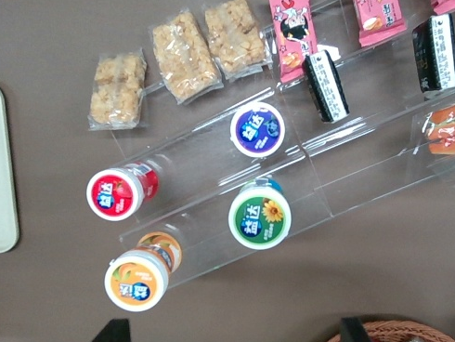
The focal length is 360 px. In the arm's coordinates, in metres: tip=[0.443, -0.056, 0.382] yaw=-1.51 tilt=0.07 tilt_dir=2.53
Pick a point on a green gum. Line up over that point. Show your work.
Green gum: pixel (259, 217)
Where the gripper would land: (258, 226)
Error right in the picture ≈ 0.001 m
Error up in the picture ≈ 0.009 m
Picture right, in the arm's axes = (cos(yaw), sin(yaw)) = (cos(-1.51), sin(-1.51)) = (0.061, -0.998)
Picture up, in the arm's axes = (-sin(yaw), cos(yaw)) = (0.998, 0.061)
Move = error right × picture right + error up × picture up = 0.001 × (0.061, -0.998) + 0.009 × (0.998, 0.061) = (0.009, 0.000) m
Target = tip + move = (0.443, -0.056) + (0.009, 0.000) = (0.452, -0.056) m
Distance to move = √(0.009² + 0.000²) = 0.009 m
Already lined up (within 0.02 m)? 0.009 < 0.02, so yes
